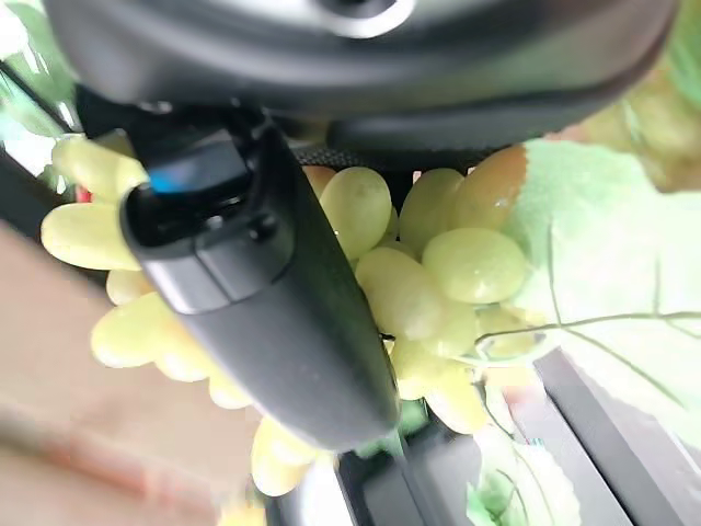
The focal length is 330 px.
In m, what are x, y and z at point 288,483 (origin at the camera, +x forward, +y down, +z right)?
(0.102, 0.066, -0.018)

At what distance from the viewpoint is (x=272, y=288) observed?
0.055m

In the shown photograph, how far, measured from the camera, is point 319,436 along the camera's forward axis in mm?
83

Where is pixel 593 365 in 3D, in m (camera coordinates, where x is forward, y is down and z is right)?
(0.103, 0.029, 0.078)

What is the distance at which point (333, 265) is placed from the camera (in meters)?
0.069

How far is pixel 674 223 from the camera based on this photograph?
8.3cm

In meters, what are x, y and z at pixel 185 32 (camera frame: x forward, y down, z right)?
(0.039, -0.028, -0.019)

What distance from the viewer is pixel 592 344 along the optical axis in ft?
0.331

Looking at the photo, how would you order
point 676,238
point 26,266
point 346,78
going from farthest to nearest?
point 26,266 > point 676,238 > point 346,78

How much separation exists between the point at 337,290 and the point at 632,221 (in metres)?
0.084

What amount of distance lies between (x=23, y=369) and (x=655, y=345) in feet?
0.777

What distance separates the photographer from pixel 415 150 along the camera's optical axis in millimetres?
89

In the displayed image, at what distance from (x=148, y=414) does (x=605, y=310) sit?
0.696 ft

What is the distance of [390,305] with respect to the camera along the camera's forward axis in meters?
0.092

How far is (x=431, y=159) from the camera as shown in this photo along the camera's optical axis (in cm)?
9.4

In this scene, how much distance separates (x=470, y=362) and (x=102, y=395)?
0.174m

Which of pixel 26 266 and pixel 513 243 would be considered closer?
pixel 513 243

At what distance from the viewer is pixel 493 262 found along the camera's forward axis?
91 mm

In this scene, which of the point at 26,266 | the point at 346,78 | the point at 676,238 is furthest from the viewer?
the point at 26,266

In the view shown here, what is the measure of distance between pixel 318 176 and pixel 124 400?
0.523 feet

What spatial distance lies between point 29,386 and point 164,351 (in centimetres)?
11.5

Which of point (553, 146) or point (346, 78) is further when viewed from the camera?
point (553, 146)
